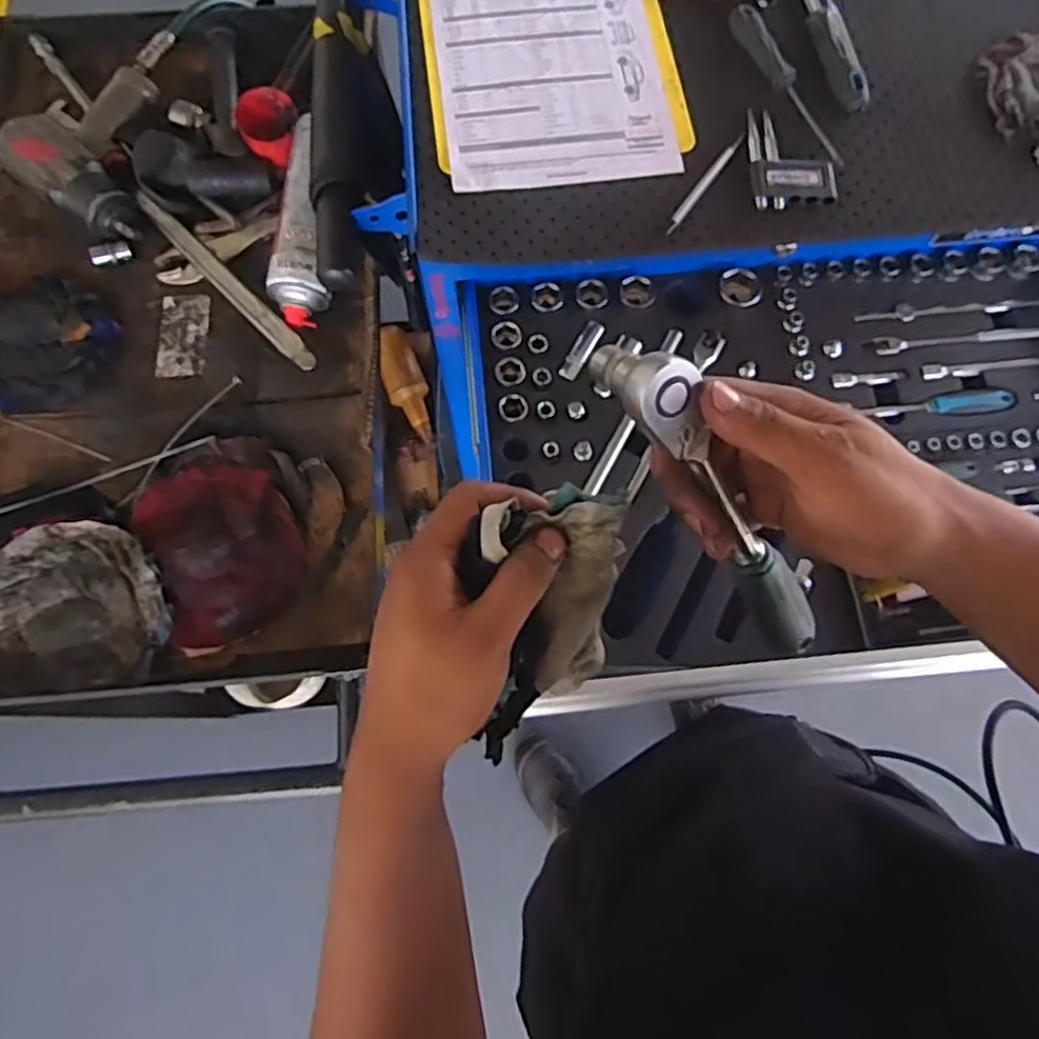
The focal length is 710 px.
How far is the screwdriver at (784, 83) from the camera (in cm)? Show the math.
Edge pixels: (738, 4), (838, 169)
Real span across the line of sight ~ 18.3 cm
Span in the image = sqrt((838 - 738)**2 + (169 - 4)**2) = 193 px
Depth = focal length * real span / span in the image = 710 * 18.3 / 193 = 67.3 cm
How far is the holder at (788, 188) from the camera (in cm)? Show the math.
Edge pixels: (750, 184), (837, 184)
Real span across the line of sight ~ 7.8 cm
Span in the image = 837 - 750 = 87 px
Depth = focal length * real span / span in the image = 710 * 7.8 / 87 = 63.7 cm
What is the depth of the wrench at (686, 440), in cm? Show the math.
Edge pixels: (607, 344), (812, 647)
Real span across the line of sight ~ 19.8 cm
Span in the image = sqrt((812 - 607)**2 + (647 - 344)**2) = 366 px
Depth = focal length * real span / span in the image = 710 * 19.8 / 366 = 38.4 cm
